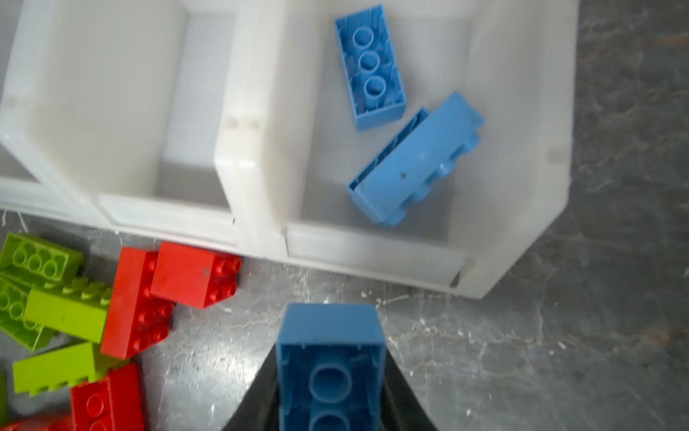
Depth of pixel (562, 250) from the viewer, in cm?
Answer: 14.8 centimetres
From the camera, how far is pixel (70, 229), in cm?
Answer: 20.3 centimetres
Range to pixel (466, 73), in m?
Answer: 0.161 metres
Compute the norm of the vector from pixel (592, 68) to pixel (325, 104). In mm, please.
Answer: 173 millimetres
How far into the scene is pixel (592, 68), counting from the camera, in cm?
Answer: 15.4 centimetres
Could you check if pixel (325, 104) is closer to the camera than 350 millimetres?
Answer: Yes
